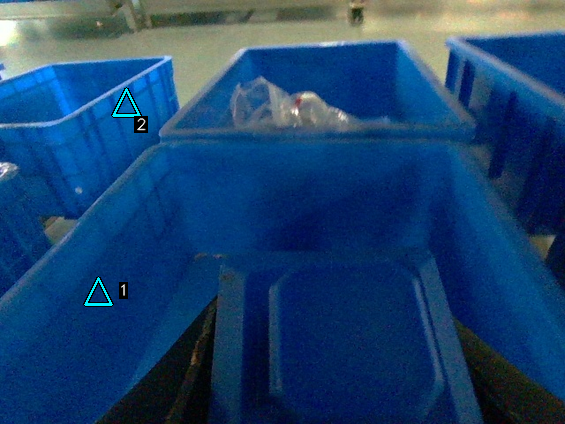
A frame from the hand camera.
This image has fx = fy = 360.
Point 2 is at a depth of 63 centimetres.
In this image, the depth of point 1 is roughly 28 centimetres.
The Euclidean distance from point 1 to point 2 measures 46 centimetres.
